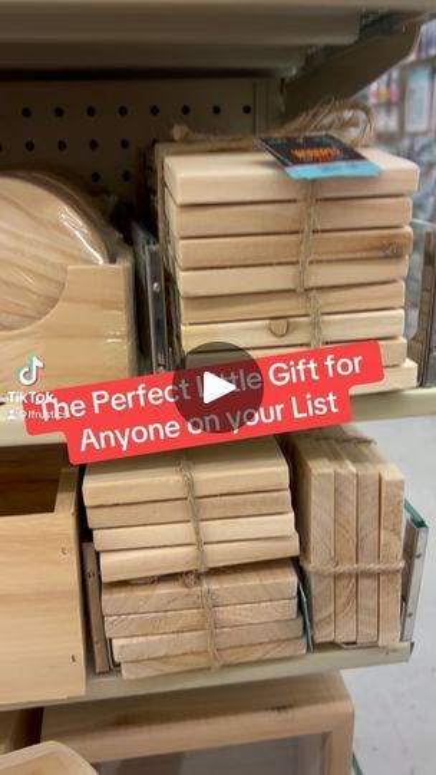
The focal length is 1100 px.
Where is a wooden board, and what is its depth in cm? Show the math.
Position in the image: (273, 180)
Endpoints: (167, 180), (416, 180)
Size in the image = 416 - 167 = 249 px
Real size ≈ 14.0 cm
Depth = focal length · real size / size in the image = 1100 · 14.0 / 249 = 61.8 cm
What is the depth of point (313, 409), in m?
0.649
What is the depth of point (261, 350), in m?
0.651
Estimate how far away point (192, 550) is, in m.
0.683
